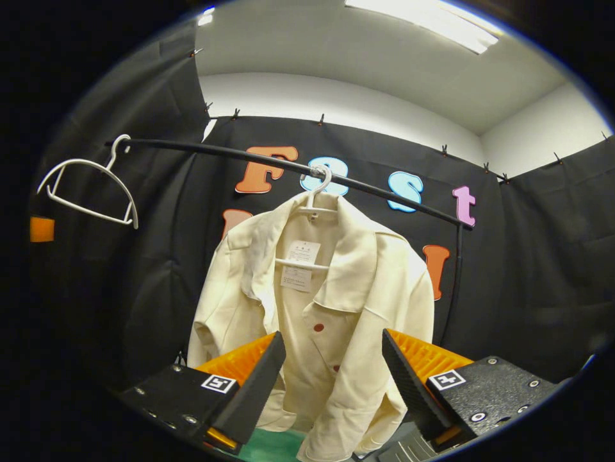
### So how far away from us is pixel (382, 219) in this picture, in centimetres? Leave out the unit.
93.4

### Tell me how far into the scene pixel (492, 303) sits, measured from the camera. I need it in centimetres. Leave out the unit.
78.8

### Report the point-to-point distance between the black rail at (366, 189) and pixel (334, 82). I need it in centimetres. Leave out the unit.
239.0

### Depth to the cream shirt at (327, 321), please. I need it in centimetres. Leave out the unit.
29.1

